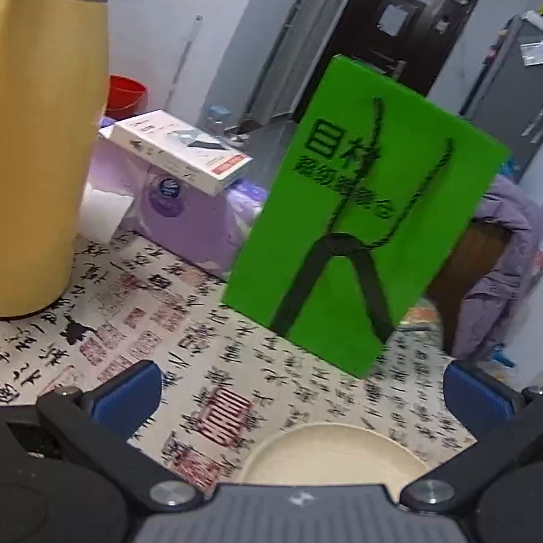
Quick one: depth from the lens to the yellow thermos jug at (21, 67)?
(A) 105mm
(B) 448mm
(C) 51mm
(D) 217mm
D
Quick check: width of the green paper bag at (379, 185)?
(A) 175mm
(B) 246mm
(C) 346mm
A
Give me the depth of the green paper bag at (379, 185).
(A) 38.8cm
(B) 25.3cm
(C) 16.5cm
A
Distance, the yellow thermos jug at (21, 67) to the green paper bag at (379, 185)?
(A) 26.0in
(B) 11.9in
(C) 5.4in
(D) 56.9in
B
